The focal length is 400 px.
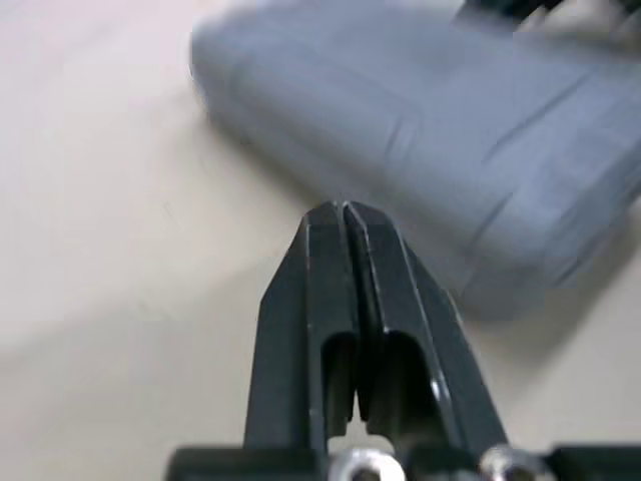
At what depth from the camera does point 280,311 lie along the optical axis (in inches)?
2.39

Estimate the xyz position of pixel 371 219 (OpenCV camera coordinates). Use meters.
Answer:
(0.010, -0.004, 0.076)

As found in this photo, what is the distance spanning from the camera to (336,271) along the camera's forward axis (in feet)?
0.209

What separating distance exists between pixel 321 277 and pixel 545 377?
3.60 inches

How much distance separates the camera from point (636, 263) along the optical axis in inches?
5.63

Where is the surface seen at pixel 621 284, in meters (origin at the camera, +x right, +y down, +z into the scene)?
(0.106, 0.016, 0.137)

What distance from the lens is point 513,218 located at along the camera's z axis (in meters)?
0.106

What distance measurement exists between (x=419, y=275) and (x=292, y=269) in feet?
0.070

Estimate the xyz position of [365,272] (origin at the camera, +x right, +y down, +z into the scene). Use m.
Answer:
(0.007, 0.005, 0.066)

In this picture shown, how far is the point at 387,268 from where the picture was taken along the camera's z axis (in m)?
0.065

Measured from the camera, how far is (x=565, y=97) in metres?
0.135

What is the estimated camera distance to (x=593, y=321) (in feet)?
0.415

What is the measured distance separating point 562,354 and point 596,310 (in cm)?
2.4

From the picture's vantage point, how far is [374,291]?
6.3cm

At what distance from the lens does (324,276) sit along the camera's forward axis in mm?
63
